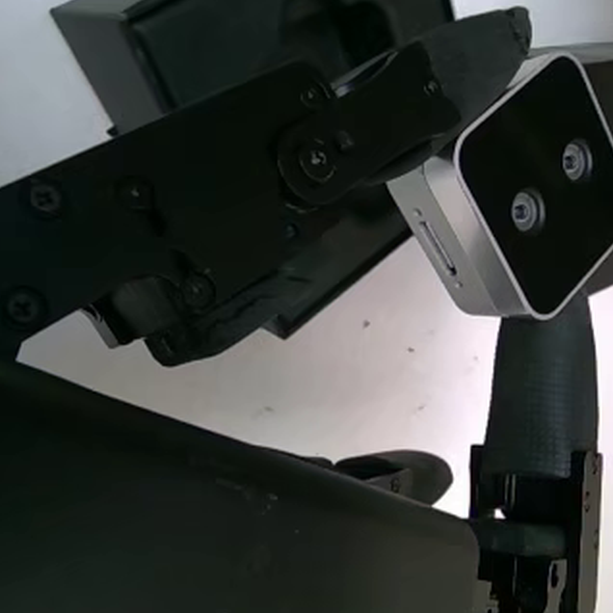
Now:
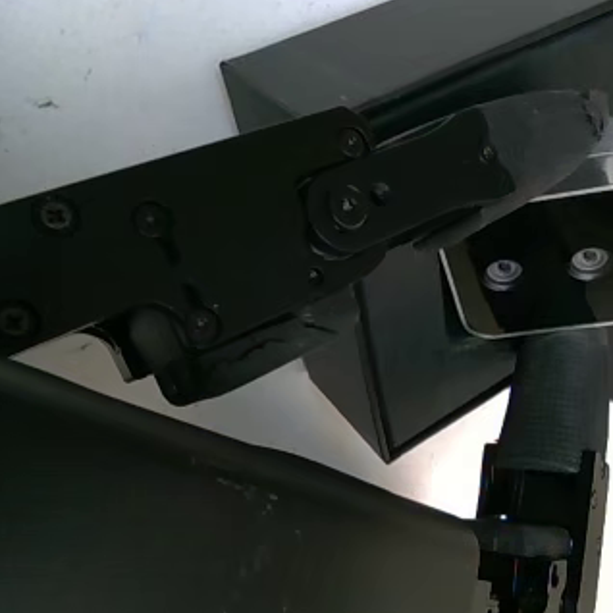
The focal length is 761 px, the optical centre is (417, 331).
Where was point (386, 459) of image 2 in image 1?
[283, 336]
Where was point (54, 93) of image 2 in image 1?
out of view
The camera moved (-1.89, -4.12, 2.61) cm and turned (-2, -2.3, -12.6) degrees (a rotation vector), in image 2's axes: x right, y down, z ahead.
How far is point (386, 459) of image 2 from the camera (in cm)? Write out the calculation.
Match in image 1: (283, 336)
Lens distortion: small
With the camera's turn undone = (283, 336) rotated by (2, 2.3, 12.6) degrees = (319, 284)
Disparity in y = 284 - 459 = -175 px
Pixels from centre = 284 - 331 = -47 px
Depth = (focal length × move down - pixels from centre × move ahead) / disparity = (761 × (-4.12) - (-47) × 2.61) / (-175) = (-3135.32 - (-122.67)) / (-175) = -3012.65 / (-175) = 17.2 cm
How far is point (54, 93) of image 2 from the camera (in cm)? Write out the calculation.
Match in image 1: out of view, so can't triangulate
Depth by eye ≈ 12.9 cm
